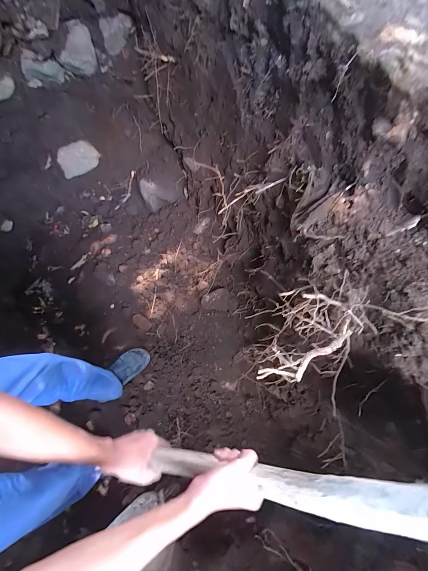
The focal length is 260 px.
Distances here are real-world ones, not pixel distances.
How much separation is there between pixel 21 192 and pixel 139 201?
1.753 ft

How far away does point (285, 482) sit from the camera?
0.369m

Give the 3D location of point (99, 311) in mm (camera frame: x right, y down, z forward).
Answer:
(-518, 117, 1201)

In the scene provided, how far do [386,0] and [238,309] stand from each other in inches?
35.12

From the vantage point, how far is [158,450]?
1.683 feet

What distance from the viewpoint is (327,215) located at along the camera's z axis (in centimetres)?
63.7

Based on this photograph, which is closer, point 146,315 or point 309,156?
point 309,156

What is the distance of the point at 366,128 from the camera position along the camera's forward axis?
0.572 metres

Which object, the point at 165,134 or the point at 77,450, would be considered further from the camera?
the point at 165,134

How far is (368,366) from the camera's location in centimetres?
56.1

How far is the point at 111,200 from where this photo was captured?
55.18 inches

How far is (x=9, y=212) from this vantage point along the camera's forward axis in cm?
124.9

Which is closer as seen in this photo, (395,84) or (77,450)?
(77,450)

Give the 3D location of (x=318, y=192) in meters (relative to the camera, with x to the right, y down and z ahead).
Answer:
(0.262, -0.233, 0.665)

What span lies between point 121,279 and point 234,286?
1.750ft

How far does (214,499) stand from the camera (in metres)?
0.393

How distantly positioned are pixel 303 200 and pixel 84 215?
3.633 ft

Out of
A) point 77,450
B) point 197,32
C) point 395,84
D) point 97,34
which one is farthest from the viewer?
point 97,34

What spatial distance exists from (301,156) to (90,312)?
105.5 cm

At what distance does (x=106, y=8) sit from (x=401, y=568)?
166.2 centimetres

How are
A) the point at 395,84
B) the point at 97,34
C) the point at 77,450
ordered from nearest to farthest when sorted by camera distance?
the point at 77,450
the point at 395,84
the point at 97,34

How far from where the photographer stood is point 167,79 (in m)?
0.981

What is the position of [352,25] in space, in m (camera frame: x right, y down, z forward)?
(0.306, -0.573, 0.583)
